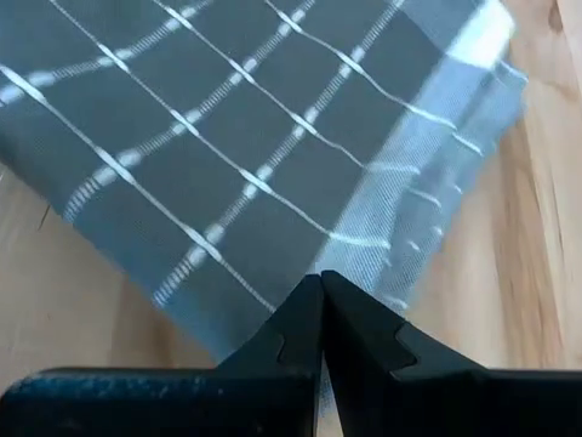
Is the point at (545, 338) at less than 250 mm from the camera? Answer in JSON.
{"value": true}

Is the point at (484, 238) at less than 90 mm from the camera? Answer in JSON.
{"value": false}

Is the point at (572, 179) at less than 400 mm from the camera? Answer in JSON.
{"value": true}

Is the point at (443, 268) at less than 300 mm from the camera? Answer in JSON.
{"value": true}

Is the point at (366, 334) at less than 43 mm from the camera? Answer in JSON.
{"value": false}

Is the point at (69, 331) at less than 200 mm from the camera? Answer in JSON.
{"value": true}

